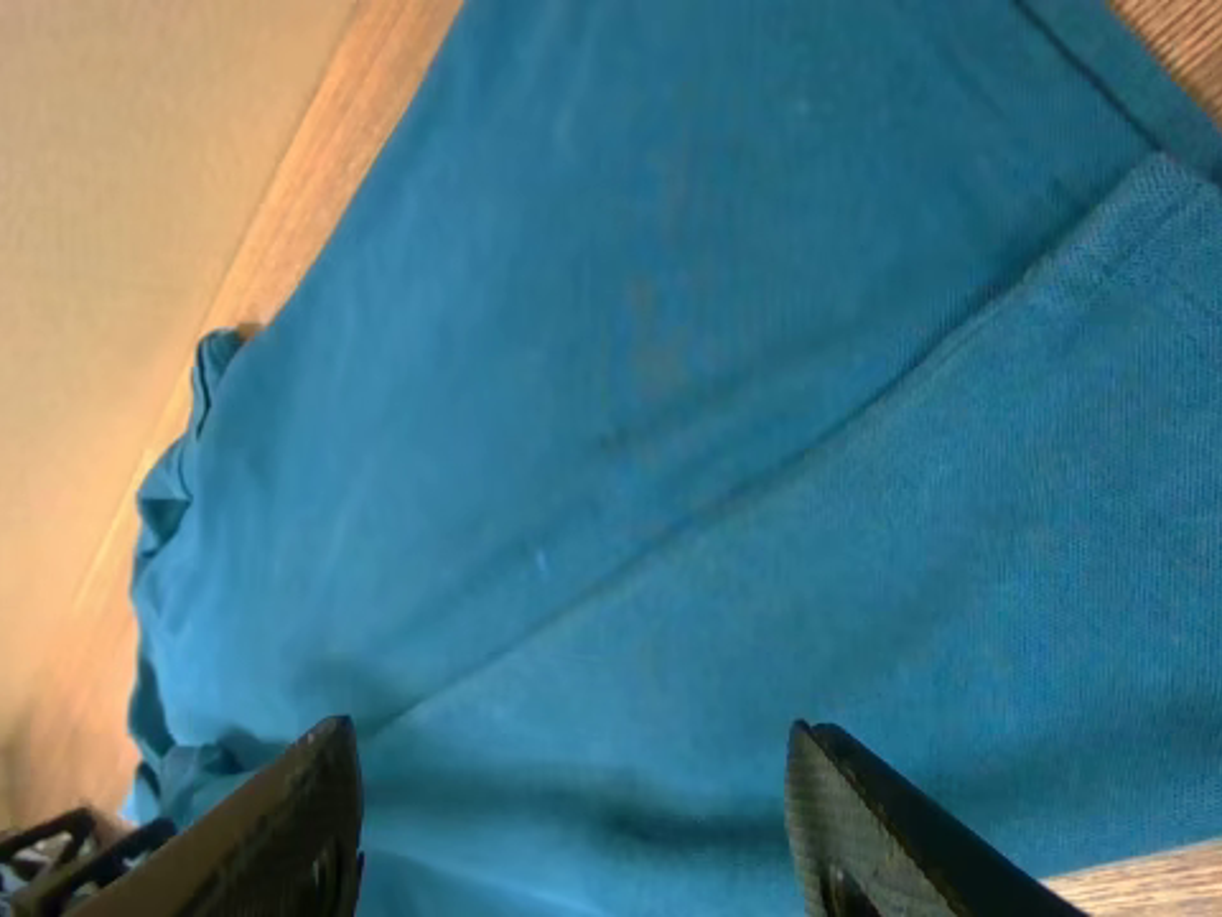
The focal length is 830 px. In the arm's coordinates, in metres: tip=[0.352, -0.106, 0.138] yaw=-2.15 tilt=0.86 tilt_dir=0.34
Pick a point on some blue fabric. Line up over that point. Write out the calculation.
Blue fabric: at (818, 385)
Going straight down, the gripper lands at: (1002, 618)
Gap right in the image ~ -0.049 m
Gap up in the image ~ 0.062 m
Image right, in the arm's axes = (cos(yaw), sin(yaw)) = (cos(-2.15), sin(-2.15)) = (-0.547, -0.837)
Image up, in the arm's axes = (-sin(yaw), cos(yaw)) = (0.837, -0.547)
Move = gap right * image right + gap up * image up = -0.049 * (-0.547, -0.837) + 0.062 * (0.837, -0.547) = (0.079, 0.007) m
Target = tip + move = (0.352, -0.106) + (0.079, 0.007) = (0.431, -0.099) m
Distance to move = sqrt(0.079**2 + 0.007**2) = 0.079 m
Lined up before the move (within 0.02 m)? 0.079 >= 0.02, so no
